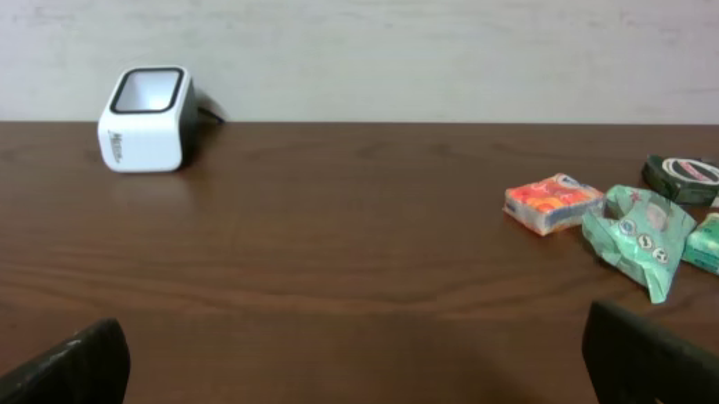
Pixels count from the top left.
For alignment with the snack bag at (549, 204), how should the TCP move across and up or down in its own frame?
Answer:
right: 177 millimetres, down: 104 millimetres
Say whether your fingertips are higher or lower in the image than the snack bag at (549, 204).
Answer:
lower
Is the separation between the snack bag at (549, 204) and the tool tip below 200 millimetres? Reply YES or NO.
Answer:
NO
